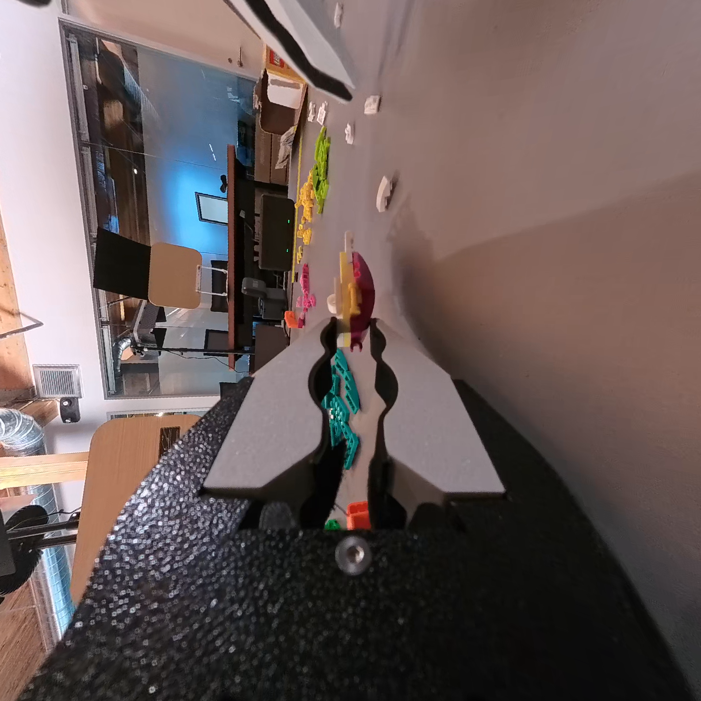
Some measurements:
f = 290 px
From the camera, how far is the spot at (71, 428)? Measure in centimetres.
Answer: About 348.6 cm.
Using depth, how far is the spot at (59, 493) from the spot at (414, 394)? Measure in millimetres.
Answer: About 5263 mm.
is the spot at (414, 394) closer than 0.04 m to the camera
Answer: No.
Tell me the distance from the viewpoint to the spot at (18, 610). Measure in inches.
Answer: About 141.2 in.
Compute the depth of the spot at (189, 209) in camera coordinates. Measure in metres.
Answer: About 3.414 m.
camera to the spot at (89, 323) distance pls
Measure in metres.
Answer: About 3.322 m.
